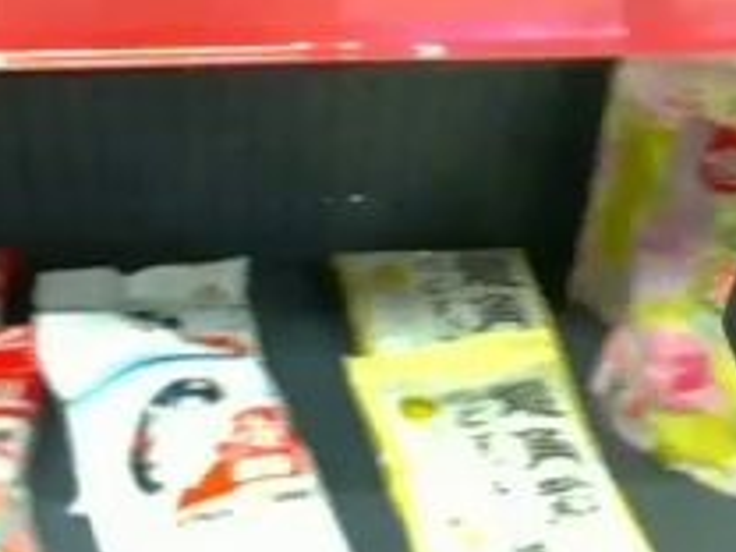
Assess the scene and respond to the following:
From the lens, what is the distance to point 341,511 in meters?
0.660

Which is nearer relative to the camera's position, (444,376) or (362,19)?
(362,19)

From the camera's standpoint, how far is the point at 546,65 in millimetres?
741

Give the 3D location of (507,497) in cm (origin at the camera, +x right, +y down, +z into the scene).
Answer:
(7.5, 12.4, 65.7)

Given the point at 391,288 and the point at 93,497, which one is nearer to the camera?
the point at 93,497

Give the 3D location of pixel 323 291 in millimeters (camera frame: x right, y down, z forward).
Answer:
(-32, 12, 785)

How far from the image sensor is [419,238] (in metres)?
0.811

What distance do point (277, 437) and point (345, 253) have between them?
0.666 feet

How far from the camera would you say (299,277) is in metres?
0.791

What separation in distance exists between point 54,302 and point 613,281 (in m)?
0.357

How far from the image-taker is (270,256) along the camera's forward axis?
2.625 ft

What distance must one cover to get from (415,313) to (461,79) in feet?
0.487

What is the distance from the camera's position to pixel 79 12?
0.320 m

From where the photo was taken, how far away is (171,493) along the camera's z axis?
0.611 metres

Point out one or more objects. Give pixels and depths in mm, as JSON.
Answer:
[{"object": "snack bags", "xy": [175, 447], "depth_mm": 619}]

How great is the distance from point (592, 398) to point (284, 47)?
0.469 m

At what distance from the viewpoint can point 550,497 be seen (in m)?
0.661

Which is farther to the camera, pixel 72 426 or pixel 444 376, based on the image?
pixel 444 376
